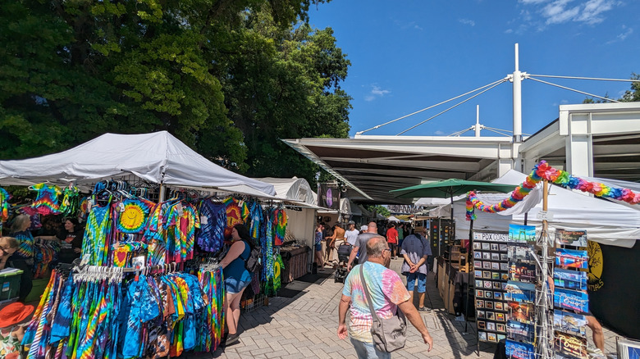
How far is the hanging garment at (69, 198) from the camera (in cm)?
407.0
